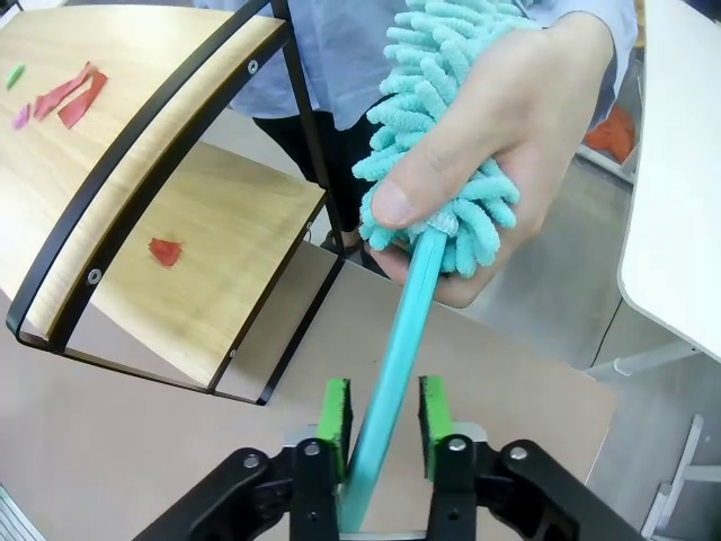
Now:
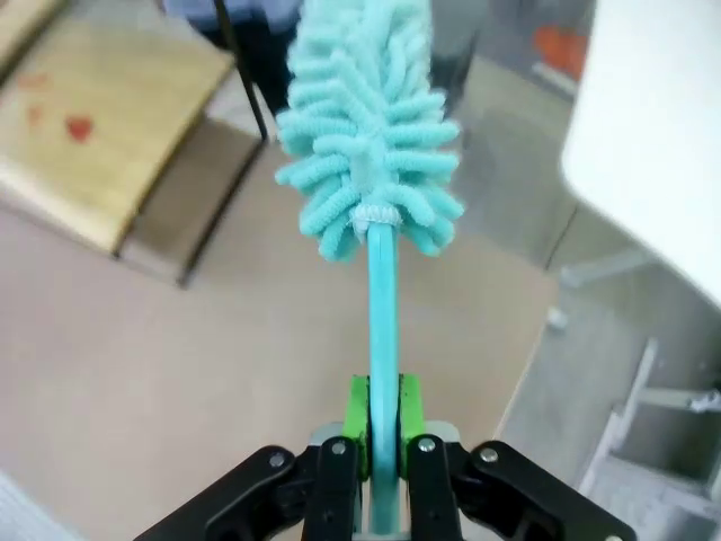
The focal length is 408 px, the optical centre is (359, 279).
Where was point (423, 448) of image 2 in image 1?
on the gripper
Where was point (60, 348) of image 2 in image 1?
[130, 447]
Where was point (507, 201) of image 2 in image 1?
[557, 289]
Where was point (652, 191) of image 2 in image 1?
[704, 291]
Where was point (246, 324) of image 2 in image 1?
hidden
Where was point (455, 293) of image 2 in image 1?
[524, 412]
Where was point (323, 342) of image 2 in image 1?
[400, 459]
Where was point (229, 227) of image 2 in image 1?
[308, 346]
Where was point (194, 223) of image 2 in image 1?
[273, 340]
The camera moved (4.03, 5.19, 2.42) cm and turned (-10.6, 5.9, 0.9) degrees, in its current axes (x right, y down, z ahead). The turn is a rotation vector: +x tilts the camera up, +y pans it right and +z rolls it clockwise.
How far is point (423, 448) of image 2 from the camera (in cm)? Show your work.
Match in image 1: it moves with the camera, so can't triangulate
Depth ≈ 10.2 cm
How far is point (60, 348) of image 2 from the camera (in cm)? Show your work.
Match in image 1: (130, 447)
Lens distortion: too large to triangulate
Depth ≈ 41.3 cm
